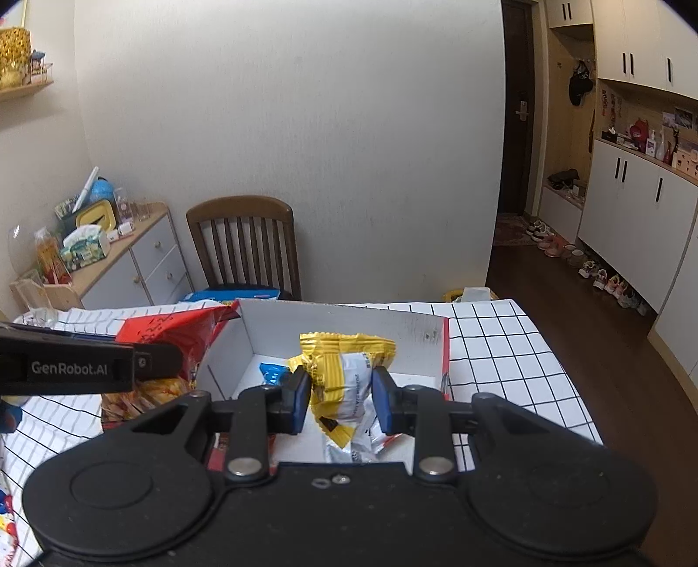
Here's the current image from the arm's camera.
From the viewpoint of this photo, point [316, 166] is 104.8 centimetres away.
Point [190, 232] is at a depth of 117.0 centimetres.
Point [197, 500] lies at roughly 4.4 centimetres from the camera.
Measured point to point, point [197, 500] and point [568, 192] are 288.2 centimetres apart.
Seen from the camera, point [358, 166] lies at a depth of 105.2 centimetres.
